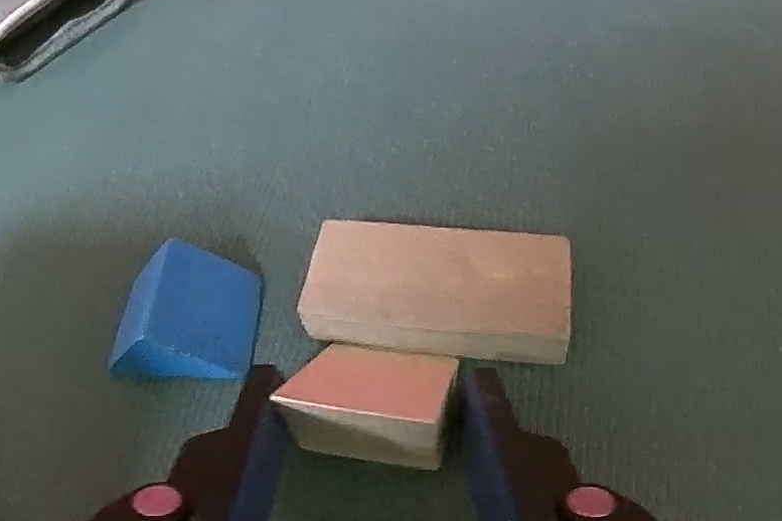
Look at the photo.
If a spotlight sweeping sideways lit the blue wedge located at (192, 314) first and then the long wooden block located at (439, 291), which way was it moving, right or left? right
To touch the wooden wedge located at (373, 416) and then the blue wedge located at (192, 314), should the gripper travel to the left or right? left
